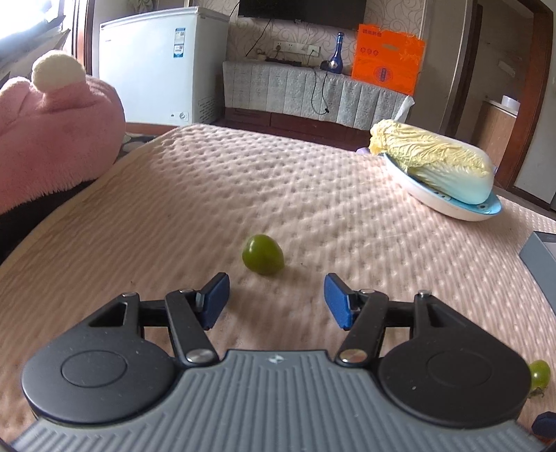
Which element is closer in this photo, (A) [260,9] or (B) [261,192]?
(B) [261,192]

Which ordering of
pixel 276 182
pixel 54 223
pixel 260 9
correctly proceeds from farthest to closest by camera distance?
pixel 260 9, pixel 276 182, pixel 54 223

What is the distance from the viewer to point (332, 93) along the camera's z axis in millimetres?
1436

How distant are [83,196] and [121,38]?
5.647 ft

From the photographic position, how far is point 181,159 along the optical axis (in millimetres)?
312

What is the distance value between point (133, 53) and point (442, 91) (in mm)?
2233

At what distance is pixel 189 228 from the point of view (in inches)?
8.26

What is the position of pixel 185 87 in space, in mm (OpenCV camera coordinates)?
(-556, -794, 1365)

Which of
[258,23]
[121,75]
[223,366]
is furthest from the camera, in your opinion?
[258,23]

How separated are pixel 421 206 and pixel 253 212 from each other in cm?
21.2

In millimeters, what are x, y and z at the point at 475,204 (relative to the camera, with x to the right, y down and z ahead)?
(288, -20, 296)

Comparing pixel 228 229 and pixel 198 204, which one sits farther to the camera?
pixel 198 204

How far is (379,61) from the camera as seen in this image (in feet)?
4.133

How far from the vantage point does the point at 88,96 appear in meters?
0.189

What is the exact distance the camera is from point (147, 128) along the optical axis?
1.356 feet

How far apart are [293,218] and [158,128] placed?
32.9cm

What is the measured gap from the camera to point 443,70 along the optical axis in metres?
1.443

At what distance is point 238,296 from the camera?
0.539 feet

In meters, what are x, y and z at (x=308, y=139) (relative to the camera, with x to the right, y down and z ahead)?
(0.206, -0.518, 1.650)

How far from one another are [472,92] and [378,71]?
89.15 inches

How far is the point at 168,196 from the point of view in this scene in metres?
0.242

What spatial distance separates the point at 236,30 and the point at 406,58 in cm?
127.8

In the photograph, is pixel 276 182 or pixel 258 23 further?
pixel 258 23
